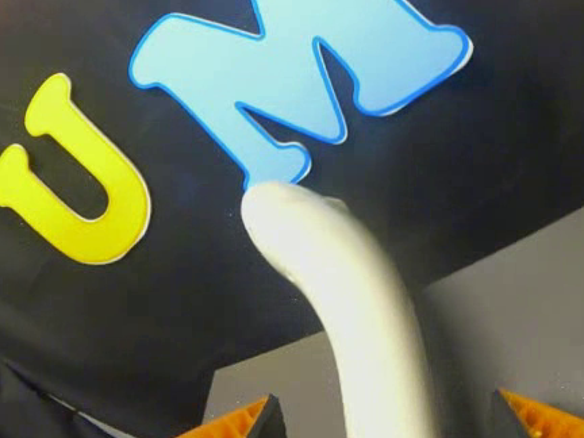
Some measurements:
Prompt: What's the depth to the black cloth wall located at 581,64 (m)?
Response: ~0.406 metres

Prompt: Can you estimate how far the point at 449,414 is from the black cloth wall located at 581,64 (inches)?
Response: ~18.5 inches

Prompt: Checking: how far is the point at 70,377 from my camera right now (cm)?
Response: ~88.8 centimetres

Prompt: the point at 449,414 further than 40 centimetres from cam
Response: no

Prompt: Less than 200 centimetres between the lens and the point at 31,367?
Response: yes

